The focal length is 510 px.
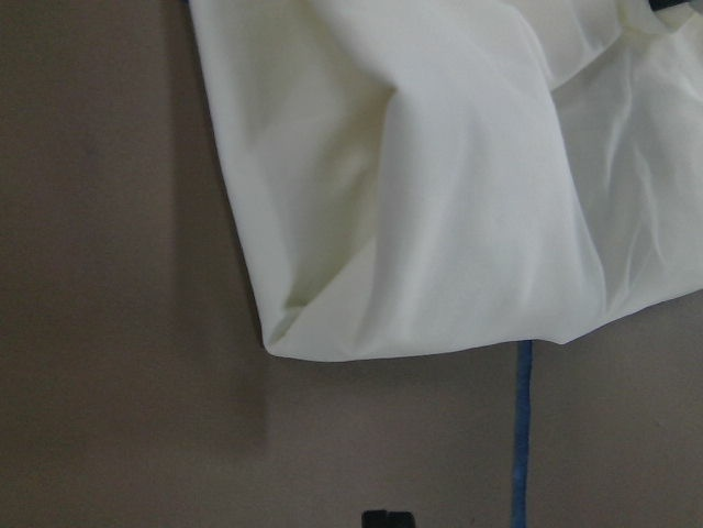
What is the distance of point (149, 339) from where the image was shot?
0.177 meters

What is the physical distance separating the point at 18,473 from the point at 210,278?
0.085m

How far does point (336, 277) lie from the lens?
0.206 metres

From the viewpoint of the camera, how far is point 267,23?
0.660 ft

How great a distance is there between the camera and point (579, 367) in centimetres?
26.9

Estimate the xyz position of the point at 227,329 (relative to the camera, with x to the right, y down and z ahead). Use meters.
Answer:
(-0.046, 0.023, 0.189)

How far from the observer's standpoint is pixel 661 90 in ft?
1.010

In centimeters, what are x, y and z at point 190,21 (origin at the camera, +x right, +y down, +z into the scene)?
(-6.0, -9.1, 18.9)

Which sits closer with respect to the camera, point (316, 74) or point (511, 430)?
point (316, 74)

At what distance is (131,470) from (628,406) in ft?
0.840

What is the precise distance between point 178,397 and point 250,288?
1.82 inches

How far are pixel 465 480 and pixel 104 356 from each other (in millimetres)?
162

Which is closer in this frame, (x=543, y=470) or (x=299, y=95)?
(x=299, y=95)

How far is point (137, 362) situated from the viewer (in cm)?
17.5

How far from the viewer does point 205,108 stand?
190 mm

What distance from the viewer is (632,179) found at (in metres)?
0.291

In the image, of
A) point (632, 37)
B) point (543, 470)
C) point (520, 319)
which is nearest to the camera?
point (520, 319)

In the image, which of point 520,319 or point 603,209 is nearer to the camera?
point 520,319

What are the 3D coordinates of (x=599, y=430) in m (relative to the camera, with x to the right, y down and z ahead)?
(0.132, 0.088, 0.273)

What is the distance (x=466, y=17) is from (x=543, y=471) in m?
0.224

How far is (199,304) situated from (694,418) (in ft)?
0.997

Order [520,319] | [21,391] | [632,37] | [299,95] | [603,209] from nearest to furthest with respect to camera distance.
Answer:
[21,391]
[299,95]
[520,319]
[603,209]
[632,37]

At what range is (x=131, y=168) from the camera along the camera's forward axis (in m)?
0.177
